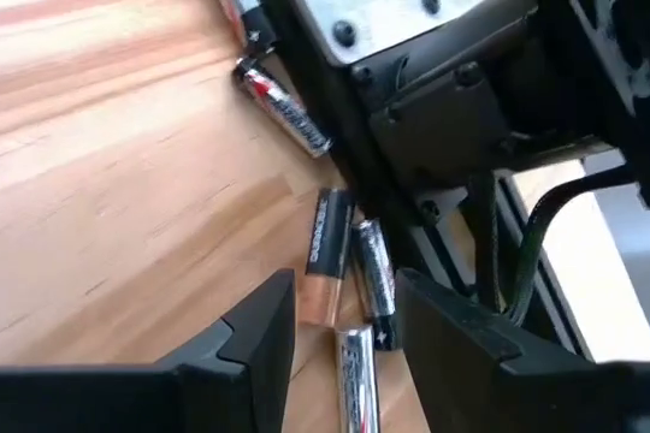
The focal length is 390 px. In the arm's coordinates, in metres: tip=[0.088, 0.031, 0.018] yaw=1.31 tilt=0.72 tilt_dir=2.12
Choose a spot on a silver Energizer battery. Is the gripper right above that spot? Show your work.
Silver Energizer battery: at (252, 77)
Where the gripper would land: (287, 281)
Error right in the picture ≈ -0.017 m
Error up in the picture ≈ 0.072 m
Picture right, in the arm's axes = (cos(yaw), sin(yaw)) = (cos(1.31), sin(1.31)) = (0.258, 0.966)
Picture up, in the arm's axes = (-sin(yaw), cos(yaw)) = (-0.966, 0.258)
Move = error right × picture right + error up × picture up = -0.017 × (0.258, 0.966) + 0.072 × (-0.966, 0.258) = (-0.074, 0.002) m
Target = tip + move = (0.088, 0.031) + (-0.074, 0.002) = (0.014, 0.033) m
Distance to move = √((-0.074)² + 0.002²) = 0.074 m
Lined up (within 0.02 m)? 0.074 ≥ 0.02, so no
